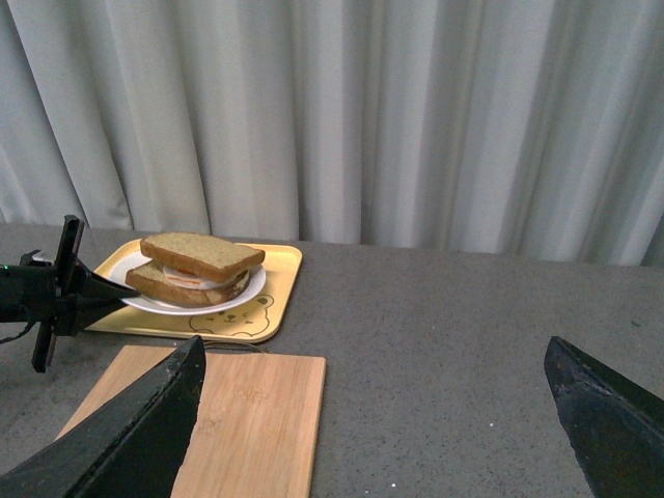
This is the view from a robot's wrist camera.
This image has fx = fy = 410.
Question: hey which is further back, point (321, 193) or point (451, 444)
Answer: point (321, 193)

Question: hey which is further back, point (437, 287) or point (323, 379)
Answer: point (437, 287)

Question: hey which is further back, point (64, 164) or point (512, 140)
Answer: point (64, 164)

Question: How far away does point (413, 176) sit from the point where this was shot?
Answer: ~26 inches

